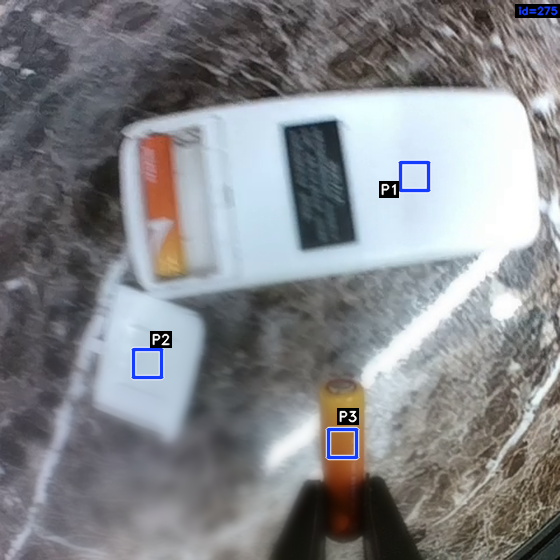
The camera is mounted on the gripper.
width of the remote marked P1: 5.3 cm
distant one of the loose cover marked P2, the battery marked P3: The loose cover
